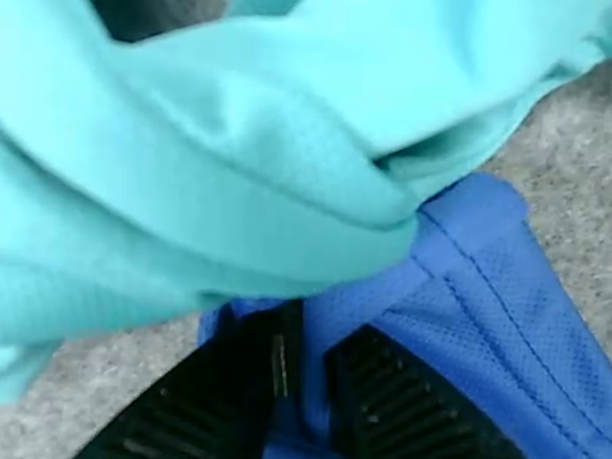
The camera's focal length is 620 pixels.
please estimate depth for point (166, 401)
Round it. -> Around 10 cm.
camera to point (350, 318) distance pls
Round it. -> About 12 cm.
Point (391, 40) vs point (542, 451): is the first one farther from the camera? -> No
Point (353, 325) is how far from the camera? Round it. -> The camera is 12 cm from point (353, 325).
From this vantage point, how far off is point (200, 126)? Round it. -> 7 cm, roughly.
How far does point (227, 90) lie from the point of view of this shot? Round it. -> It's about 7 cm away.
